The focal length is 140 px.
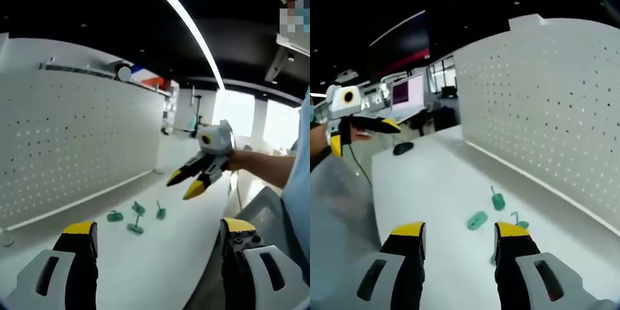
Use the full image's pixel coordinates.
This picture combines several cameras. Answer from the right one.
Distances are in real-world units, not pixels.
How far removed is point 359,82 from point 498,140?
641.6 centimetres

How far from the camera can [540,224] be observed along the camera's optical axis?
0.214m

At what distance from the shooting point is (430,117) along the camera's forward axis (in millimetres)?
3280

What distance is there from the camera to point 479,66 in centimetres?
33.9

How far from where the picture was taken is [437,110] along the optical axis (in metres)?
2.772

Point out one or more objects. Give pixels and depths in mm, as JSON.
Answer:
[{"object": "black mouse", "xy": [402, 148], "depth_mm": 533}]

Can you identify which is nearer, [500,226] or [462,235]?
[500,226]

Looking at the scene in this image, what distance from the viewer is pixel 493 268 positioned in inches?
6.14

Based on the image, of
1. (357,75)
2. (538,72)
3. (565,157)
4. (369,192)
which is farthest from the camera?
(357,75)

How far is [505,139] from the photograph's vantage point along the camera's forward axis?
14.67 inches

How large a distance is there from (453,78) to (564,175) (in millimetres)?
5141

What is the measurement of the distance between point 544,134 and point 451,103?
8.510 feet

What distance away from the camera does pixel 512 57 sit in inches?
9.53

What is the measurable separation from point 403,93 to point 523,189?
37.07 inches

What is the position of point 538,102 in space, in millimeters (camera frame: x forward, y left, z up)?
(245, -156, 111)

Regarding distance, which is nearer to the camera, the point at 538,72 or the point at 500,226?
the point at 500,226

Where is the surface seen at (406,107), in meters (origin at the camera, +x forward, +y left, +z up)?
(0.856, 0.410, 0.341)

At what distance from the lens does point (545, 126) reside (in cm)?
25.3
